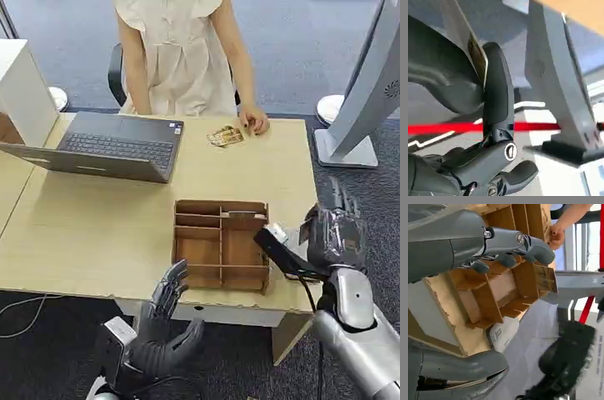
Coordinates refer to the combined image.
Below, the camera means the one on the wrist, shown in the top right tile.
The surface at (580, 147) is how far from the camera (cm)? Return JSON.
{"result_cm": 114.6}
Tell me the distance from the camera to the surface at (574, 134). Report lengths in cm. Return JSON.
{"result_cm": 116.7}
Are the camera and the surface at (546, 81) separated by more than 270 centimetres? Return JSON.
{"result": false}
I want to know how far the surface at (576, 135) is from the camera. Report lengths in cm. Return JSON.
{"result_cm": 116.0}
how far between the surface at (576, 135) and the surface at (546, 81)
Report lengths in cm. Return JSON.
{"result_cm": 32.2}
